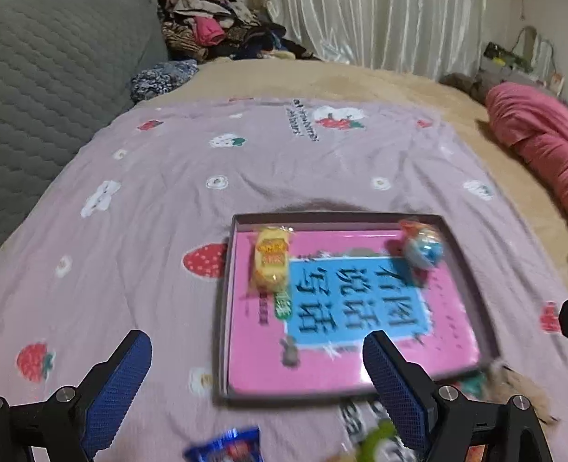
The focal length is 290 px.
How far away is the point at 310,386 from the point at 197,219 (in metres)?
0.270

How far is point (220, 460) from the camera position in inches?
6.76

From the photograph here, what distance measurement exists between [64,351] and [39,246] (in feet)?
0.698

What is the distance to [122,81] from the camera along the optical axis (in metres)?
0.840

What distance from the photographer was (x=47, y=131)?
50.7 cm

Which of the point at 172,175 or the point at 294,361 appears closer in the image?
the point at 294,361

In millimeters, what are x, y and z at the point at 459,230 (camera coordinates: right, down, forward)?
(284, -7, 402)

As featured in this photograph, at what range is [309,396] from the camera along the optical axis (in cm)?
21.9

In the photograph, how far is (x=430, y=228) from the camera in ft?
1.103

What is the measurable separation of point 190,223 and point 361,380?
0.301 meters

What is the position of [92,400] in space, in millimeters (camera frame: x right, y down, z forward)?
(-54, 48, 57)

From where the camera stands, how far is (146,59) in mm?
1018

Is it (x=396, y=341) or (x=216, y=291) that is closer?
(x=396, y=341)

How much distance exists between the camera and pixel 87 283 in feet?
0.997

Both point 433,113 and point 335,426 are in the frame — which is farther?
point 433,113

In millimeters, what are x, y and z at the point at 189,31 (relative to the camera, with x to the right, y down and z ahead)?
(-493, -1137, 1263)

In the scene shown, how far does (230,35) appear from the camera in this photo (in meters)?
1.370

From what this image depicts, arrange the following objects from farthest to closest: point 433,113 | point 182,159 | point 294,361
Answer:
point 433,113 > point 182,159 > point 294,361

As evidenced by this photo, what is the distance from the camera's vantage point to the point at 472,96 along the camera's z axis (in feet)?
3.960

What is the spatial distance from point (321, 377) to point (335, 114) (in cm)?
63.1

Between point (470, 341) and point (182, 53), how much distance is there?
1.688 metres

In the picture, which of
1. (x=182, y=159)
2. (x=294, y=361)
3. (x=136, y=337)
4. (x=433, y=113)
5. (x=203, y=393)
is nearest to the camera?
(x=136, y=337)

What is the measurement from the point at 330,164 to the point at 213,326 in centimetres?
34.7
